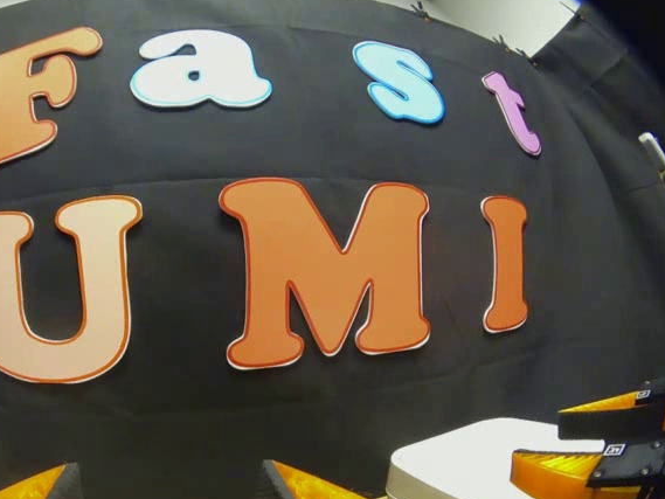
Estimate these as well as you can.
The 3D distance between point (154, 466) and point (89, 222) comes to 41.0 centimeters.
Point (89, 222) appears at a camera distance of 41.3 centimeters.
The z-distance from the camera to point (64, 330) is 37.3 centimeters.
